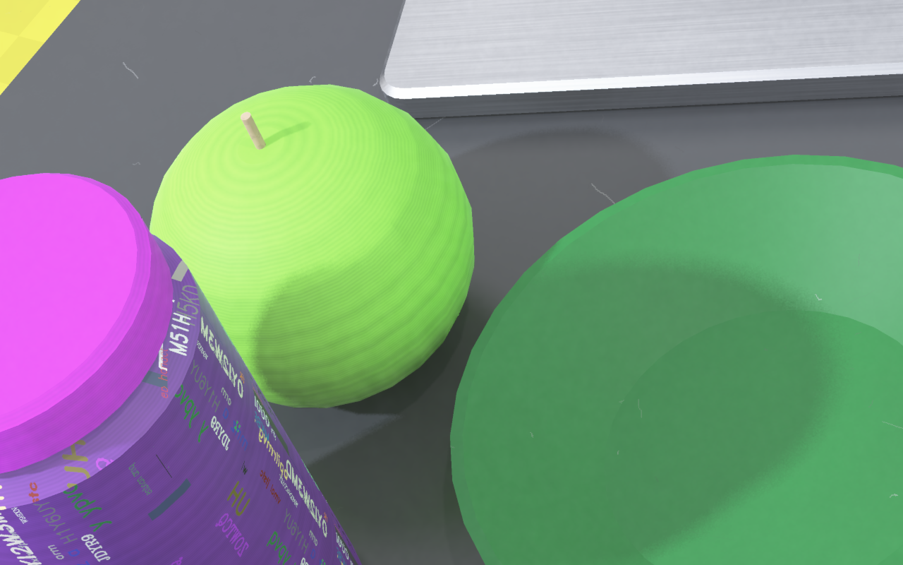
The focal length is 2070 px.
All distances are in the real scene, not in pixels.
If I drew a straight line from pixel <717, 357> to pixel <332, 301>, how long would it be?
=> Estimated: 0.095 metres.
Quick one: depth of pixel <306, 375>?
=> About 0.485 metres from the camera.
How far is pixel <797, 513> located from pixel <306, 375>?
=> Estimated: 0.118 metres.
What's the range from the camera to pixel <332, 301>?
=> Its depth is about 0.473 metres.
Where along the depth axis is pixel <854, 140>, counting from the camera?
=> The camera is 0.532 metres from pixel <854, 140>.
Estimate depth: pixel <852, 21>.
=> That's 0.542 metres.
